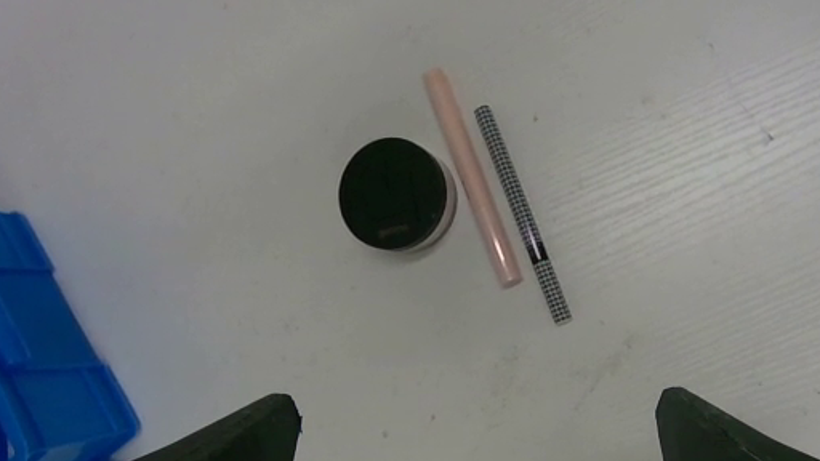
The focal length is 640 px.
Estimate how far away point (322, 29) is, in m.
0.383
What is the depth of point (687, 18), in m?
0.330
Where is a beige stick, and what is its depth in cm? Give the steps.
Position in the image: (436, 80)
Opposite edges: (432, 71), (512, 284)
Apparent size = sqrt((512 - 432)^2 + (284 - 71)^2) = 228 px
Actual size ≈ 13.1 cm
Depth = focal length * actual size / apparent size = 640 * 13.1 / 228 = 36.8 cm
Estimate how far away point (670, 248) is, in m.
0.335
